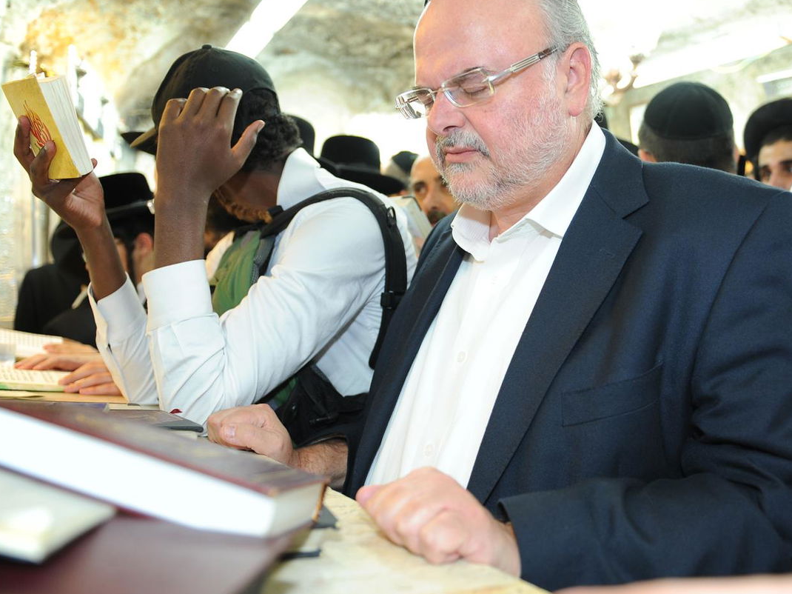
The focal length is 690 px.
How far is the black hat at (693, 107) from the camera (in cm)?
117.5
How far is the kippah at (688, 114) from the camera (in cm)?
117.5
